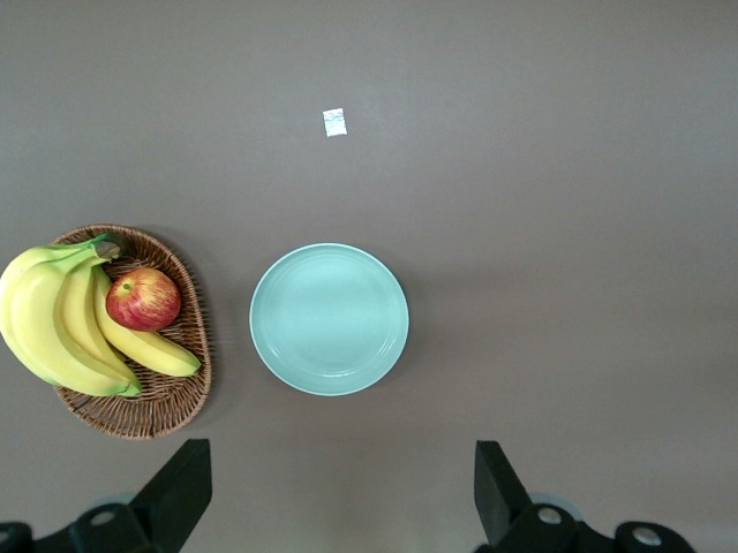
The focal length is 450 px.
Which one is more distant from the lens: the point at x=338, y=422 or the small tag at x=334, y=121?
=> point at x=338, y=422
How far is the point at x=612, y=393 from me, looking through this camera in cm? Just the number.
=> 60.4
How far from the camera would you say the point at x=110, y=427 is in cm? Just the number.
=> 57.7
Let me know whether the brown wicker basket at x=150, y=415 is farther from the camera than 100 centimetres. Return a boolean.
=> false
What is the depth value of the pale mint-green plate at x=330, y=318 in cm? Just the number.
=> 57.8
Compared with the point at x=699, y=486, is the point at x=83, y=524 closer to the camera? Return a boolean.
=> true
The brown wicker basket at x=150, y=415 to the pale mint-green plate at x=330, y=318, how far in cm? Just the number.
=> 27.2
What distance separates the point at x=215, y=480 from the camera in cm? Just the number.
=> 63.0
